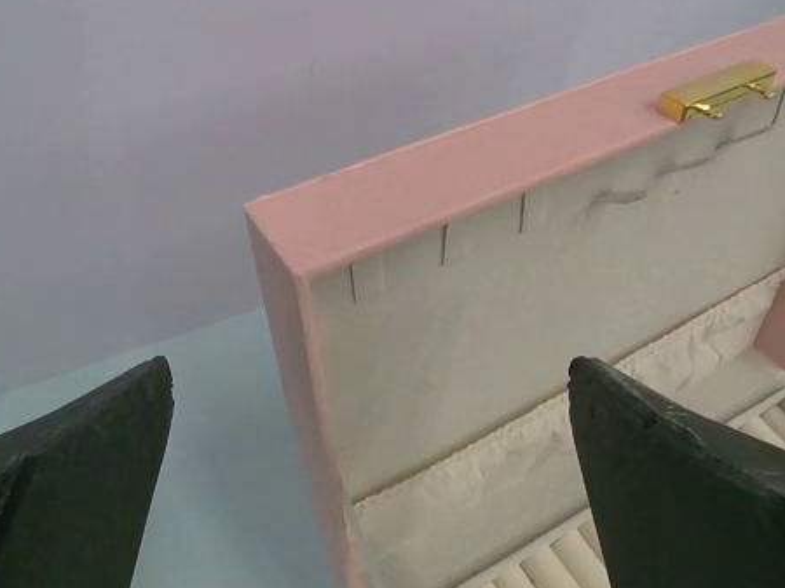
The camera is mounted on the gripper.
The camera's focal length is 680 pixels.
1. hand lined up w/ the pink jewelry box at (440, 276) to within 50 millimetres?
Yep.
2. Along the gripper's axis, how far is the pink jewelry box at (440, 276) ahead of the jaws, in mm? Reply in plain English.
The along-axis distance from the fingertips to the pink jewelry box at (440, 276) works out to 32 millimetres.
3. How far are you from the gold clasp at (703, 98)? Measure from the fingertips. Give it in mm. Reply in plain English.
From the fingertips, the distance to the gold clasp at (703, 98) comes to 99 millimetres.
